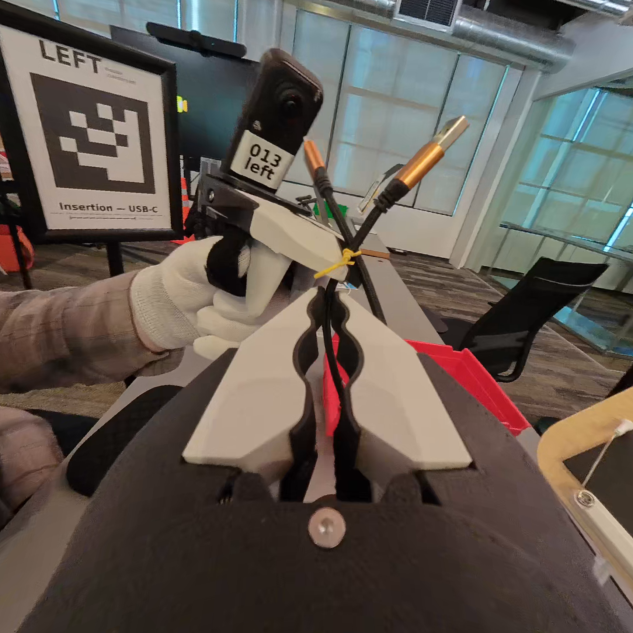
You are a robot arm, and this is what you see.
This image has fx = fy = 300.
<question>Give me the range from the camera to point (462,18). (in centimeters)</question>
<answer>328.1</answer>
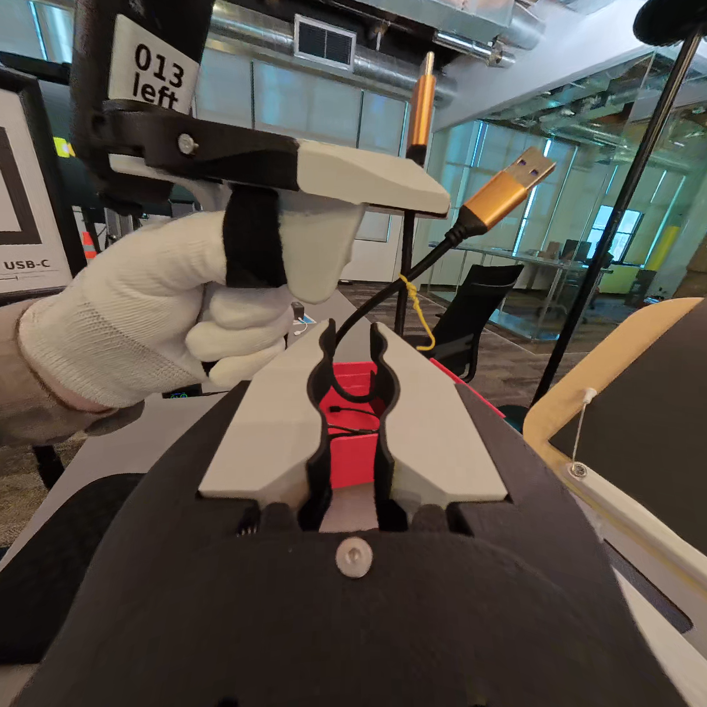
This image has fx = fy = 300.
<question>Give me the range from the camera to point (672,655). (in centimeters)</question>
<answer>28.6</answer>
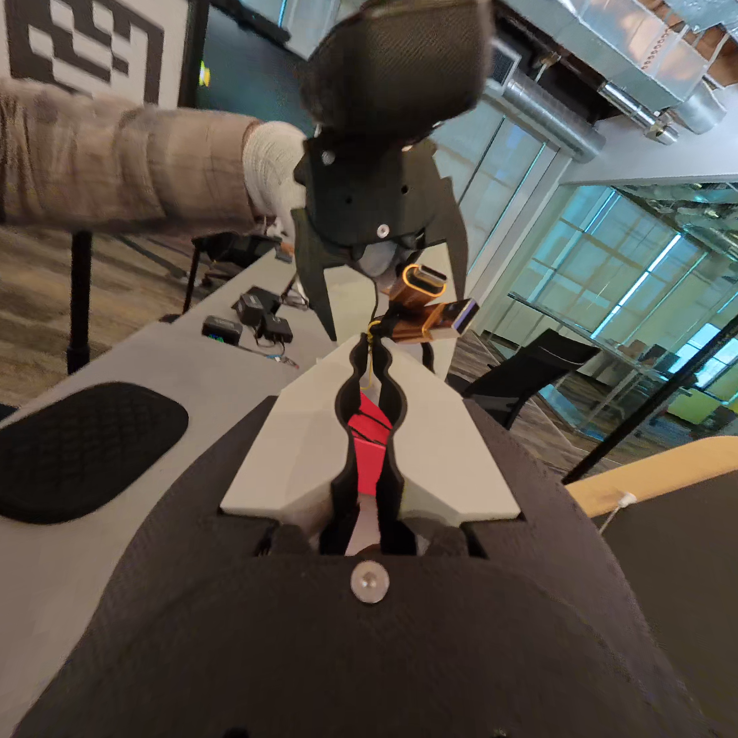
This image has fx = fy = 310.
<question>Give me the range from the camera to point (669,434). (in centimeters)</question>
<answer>467.3</answer>
